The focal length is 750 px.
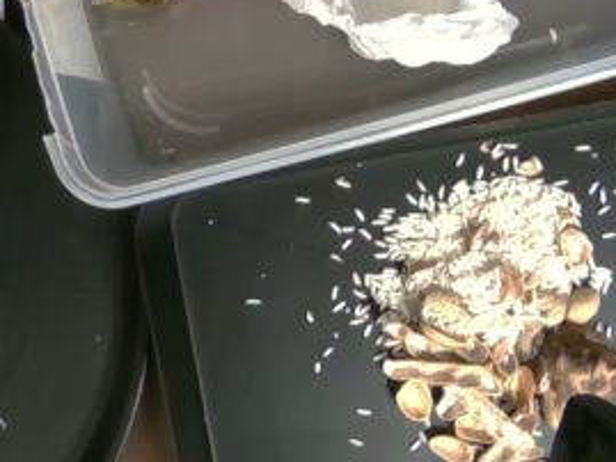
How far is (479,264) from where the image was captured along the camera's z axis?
0.338 metres

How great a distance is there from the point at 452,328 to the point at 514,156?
8.0cm

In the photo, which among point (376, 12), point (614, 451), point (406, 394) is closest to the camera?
point (614, 451)

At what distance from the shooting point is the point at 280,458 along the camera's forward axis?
354mm

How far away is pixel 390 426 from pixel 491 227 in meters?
0.100

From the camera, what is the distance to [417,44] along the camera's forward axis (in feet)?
0.968

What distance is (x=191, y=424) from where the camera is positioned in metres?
0.344

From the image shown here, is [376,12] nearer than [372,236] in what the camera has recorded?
Yes

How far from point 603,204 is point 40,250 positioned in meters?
0.253

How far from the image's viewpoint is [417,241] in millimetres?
342

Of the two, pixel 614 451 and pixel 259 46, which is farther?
pixel 259 46

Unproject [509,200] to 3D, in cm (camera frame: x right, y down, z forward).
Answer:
(8.6, -1.5, 34.2)

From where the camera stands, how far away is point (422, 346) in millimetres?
343

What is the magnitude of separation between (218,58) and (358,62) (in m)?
0.062

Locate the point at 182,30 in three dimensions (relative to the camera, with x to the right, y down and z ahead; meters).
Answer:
(-0.056, -0.090, 0.323)

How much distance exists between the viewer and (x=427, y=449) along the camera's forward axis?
1.169ft

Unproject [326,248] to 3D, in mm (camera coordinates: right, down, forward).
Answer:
(7, 7, 342)

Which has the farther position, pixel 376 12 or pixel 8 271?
pixel 8 271

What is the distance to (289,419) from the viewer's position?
0.352 metres

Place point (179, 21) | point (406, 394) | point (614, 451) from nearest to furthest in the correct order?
point (614, 451) < point (179, 21) < point (406, 394)

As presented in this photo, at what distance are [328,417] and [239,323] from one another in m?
0.059

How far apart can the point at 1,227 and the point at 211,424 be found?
134 millimetres

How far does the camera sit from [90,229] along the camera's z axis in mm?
335
